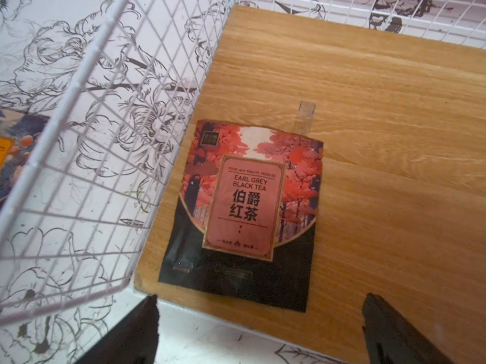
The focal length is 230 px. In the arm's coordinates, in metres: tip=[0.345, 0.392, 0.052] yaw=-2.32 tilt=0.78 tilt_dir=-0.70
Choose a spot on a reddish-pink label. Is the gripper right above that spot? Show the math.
Reddish-pink label: pixel (249, 181)
Going straight down, the gripper lands at: (264, 300)
Gap right in the picture ≈ -0.009 m
Gap up in the picture ≈ 0.058 m
Picture right, in the arm's axes = (cos(yaw), sin(yaw)) = (cos(-2.32), sin(-2.32)) = (-0.681, -0.732)
Picture up, in the arm's axes = (-sin(yaw), cos(yaw)) = (0.732, -0.681)
Move = gap right · picture right + gap up · picture up = -0.009 · (-0.681, -0.732) + 0.058 · (0.732, -0.681) = (0.049, -0.033) m
Target = tip + move = (0.345, 0.392) + (0.049, -0.033) = (0.394, 0.359) m
Length of the move = √(0.049² + (-0.033)²) = 0.059 m
Lined up (within 0.02 m)? 0.059 ≥ 0.02, so no
